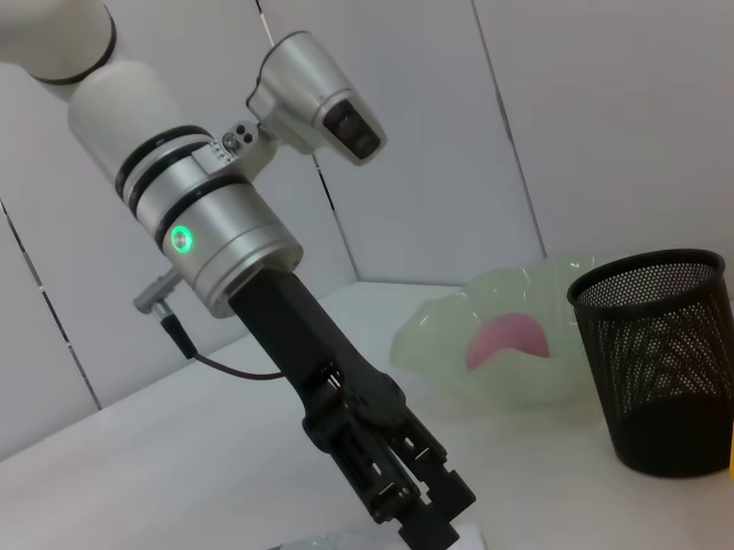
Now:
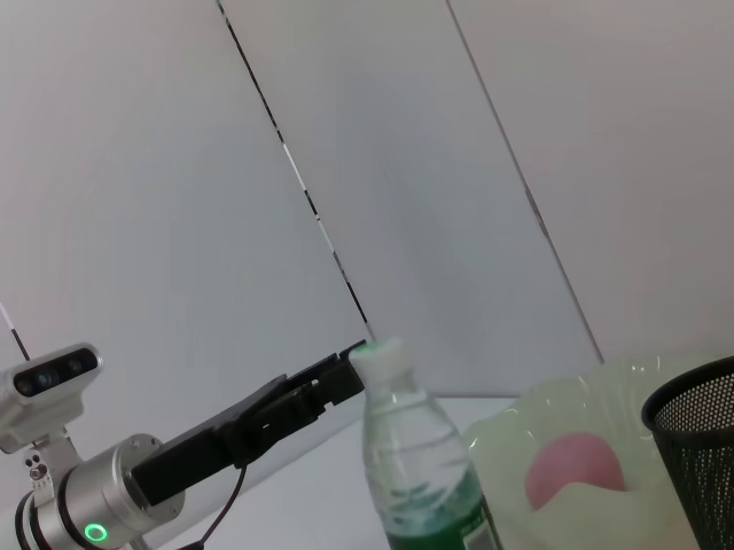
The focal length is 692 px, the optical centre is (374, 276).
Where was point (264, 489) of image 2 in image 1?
[228, 351]
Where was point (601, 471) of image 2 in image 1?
[530, 344]
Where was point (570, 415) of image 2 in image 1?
[511, 300]
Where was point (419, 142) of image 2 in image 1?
[401, 35]
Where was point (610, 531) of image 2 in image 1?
[531, 388]
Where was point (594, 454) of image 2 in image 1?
[527, 330]
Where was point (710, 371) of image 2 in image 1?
[629, 262]
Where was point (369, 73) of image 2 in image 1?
out of view
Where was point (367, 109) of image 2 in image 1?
out of view
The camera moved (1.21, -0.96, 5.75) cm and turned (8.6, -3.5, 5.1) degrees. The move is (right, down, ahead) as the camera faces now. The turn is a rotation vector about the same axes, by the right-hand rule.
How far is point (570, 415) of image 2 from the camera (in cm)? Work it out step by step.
Same point in image 1: (511, 300)
Lens distortion: small
With the camera's turn undone = (511, 300) rotated by (-8.6, 3.5, -5.1) degrees = (564, 392)
Parallax in y = 392 − 415 = -23 px
Pixels from centre = 392 − 276 = 116 px
Depth = (focal length × move down − pixels from centre × move ahead) ÷ parallax = (692 × (-0.96) − 116 × 5.75) ÷ (-23) = (-664.32 − 667) ÷ (-23) = -1331.32 ÷ (-23) = 57.9 cm
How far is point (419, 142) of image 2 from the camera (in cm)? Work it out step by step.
Same point in image 1: (401, 35)
Lens distortion: small
With the camera's turn undone = (401, 35) rotated by (-8.6, 3.5, -5.1) degrees = (425, 143)
Parallax in x = 425 − 419 = 6 px, too small to triangulate
Estimated depth ≈ 73.2 cm
